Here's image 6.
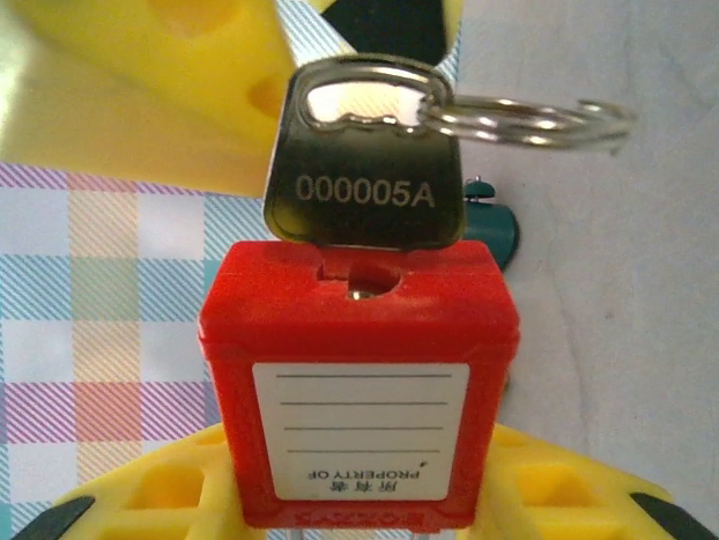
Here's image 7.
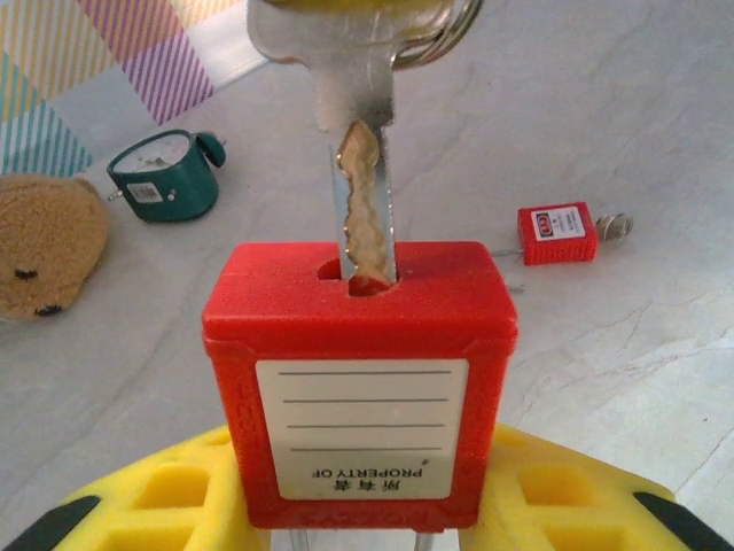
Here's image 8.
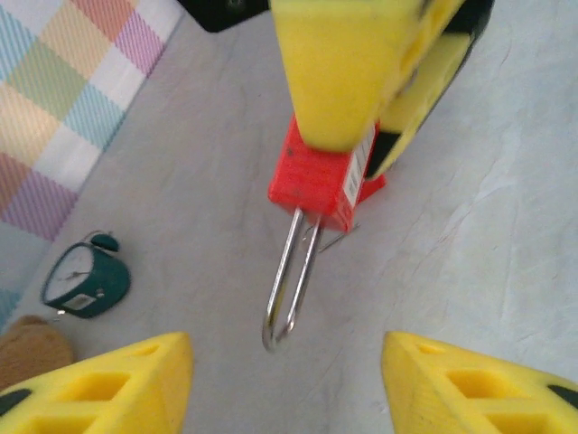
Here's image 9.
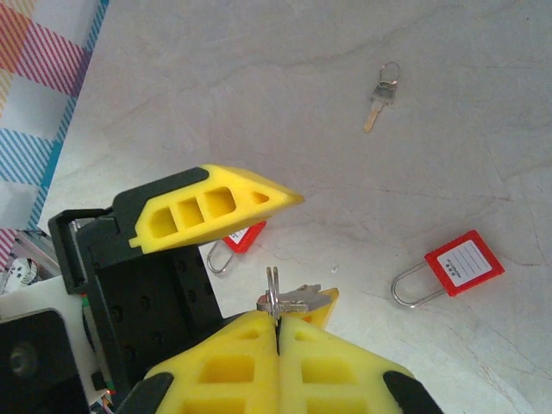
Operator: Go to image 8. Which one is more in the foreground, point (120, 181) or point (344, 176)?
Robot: Point (344, 176), it seems.
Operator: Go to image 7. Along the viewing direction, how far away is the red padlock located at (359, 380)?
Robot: It's 55 millimeters away.
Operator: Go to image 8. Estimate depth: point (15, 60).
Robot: Looks like 506 millimeters.
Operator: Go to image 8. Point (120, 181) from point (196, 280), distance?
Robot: About 255 millimeters apart.
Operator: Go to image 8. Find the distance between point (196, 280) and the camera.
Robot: That's 403 millimeters.
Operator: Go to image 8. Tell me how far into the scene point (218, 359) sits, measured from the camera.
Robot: Somewhere near 347 millimeters.
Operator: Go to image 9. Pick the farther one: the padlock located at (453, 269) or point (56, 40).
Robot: Point (56, 40) is deeper.
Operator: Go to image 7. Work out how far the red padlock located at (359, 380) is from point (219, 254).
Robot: approx 355 millimeters
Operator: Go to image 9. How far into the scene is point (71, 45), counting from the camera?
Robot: Somewhere near 576 millimeters.
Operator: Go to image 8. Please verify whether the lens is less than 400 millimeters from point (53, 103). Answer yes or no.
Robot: No.
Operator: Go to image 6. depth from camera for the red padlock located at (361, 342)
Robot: Approximately 53 millimeters.
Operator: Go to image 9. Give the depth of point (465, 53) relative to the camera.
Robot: I'd estimate 302 millimeters.
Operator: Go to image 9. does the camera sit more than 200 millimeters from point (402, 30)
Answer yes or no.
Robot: Yes.
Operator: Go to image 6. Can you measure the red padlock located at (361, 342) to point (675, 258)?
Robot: roughly 277 millimeters
